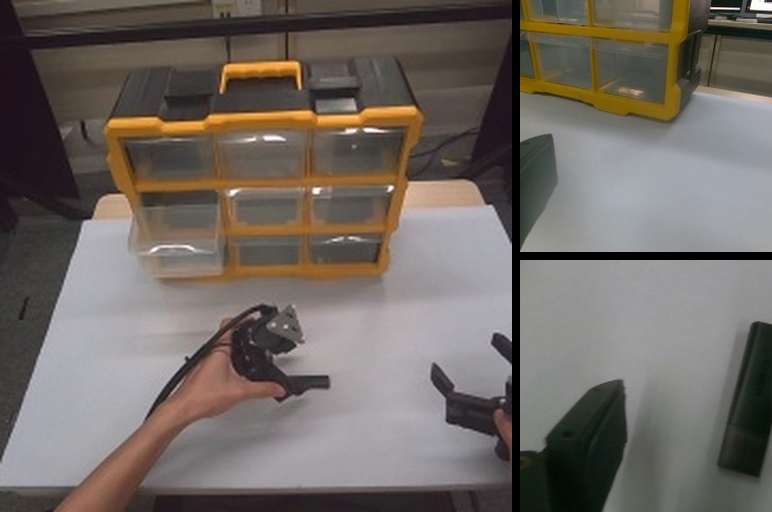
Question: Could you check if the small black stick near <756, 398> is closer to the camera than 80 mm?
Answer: No

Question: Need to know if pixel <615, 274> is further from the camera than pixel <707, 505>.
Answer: Yes

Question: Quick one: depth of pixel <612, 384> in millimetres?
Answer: 94

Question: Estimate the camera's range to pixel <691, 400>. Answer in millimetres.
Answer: 124

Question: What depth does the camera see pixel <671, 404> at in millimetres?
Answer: 125

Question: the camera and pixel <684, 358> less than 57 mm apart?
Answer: No

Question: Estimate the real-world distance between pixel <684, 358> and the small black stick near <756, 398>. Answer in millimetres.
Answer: 35

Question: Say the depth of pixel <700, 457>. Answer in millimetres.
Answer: 117

